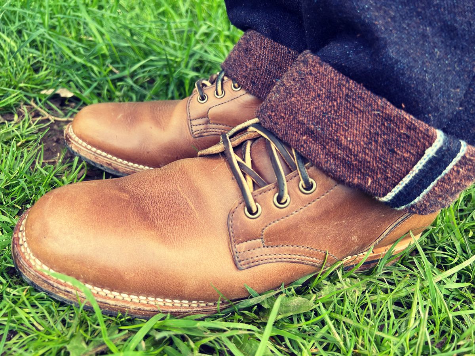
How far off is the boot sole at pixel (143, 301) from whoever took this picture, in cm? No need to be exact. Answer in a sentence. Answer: The depth is 37 centimetres.
